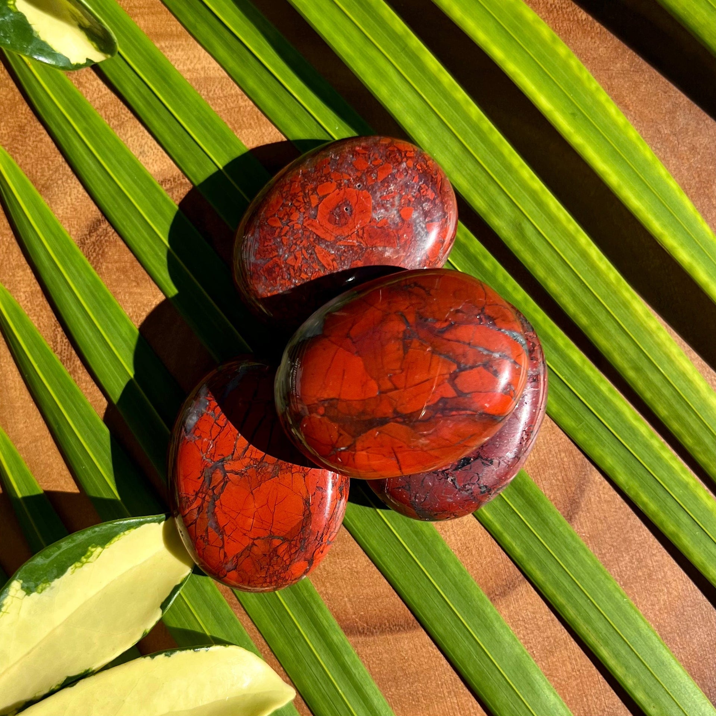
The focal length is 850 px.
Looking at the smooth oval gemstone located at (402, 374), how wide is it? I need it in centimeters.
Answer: 4.6 cm
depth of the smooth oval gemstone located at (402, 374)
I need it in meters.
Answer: 0.196 m
